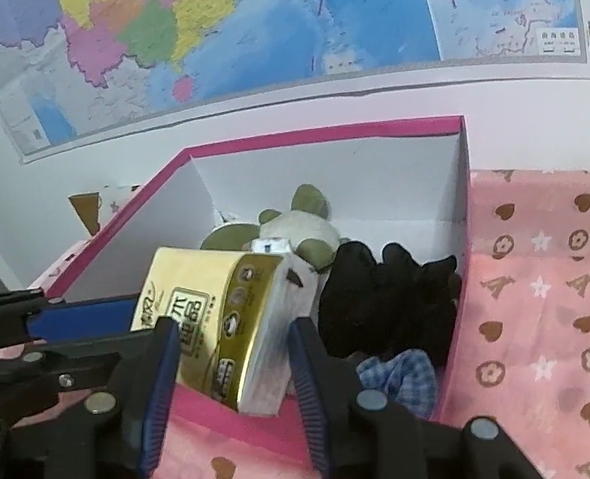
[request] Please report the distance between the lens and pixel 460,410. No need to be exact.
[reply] 22 cm
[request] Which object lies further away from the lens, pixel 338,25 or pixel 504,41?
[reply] pixel 338,25
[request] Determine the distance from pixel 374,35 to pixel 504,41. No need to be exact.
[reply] 11 cm
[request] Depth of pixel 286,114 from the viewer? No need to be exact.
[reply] 38 cm
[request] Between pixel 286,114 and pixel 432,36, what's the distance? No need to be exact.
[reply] 17 cm
